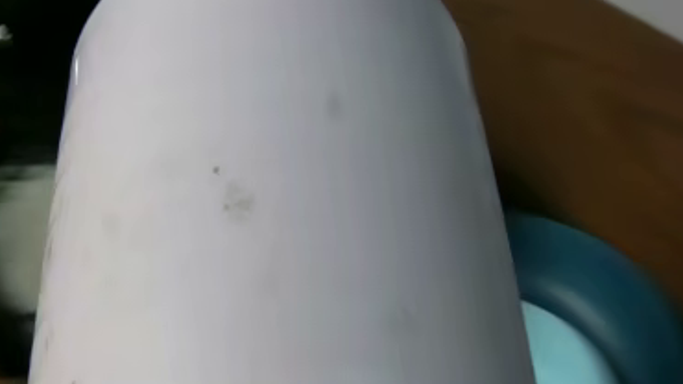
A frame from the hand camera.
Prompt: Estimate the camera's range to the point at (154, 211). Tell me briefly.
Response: Seen from the camera, the point at (154, 211) lies at a depth of 2.5 inches.

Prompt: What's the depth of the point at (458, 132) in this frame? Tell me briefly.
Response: The distance between the lens and the point at (458, 132) is 3.3 inches.

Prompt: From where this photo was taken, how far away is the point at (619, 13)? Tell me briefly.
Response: Relative to the camera, the point at (619, 13) sits at a depth of 24.7 inches.

